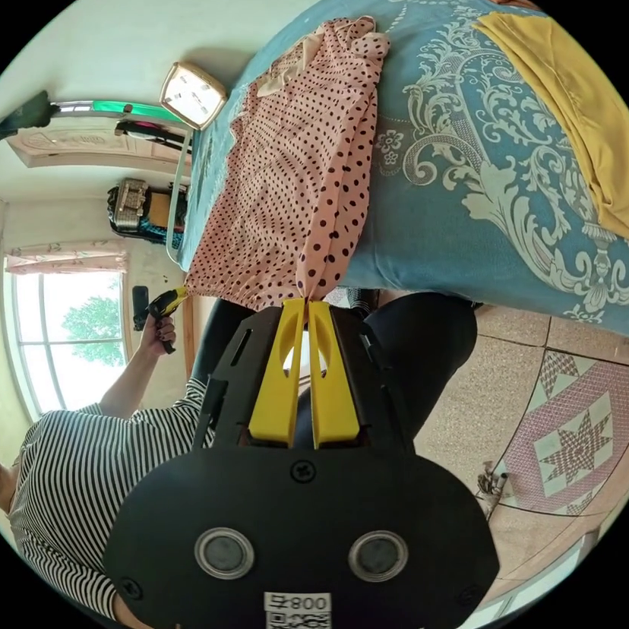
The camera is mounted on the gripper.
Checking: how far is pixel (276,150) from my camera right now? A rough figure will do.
14 in
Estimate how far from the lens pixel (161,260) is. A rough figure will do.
104 in
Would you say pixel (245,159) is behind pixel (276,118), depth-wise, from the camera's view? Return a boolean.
true
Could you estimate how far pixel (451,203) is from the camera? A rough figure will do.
7 in
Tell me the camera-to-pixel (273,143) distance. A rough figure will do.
14 in
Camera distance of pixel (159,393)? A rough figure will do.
112 in
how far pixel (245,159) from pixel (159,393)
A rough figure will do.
150 in
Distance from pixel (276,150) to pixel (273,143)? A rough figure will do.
1 in
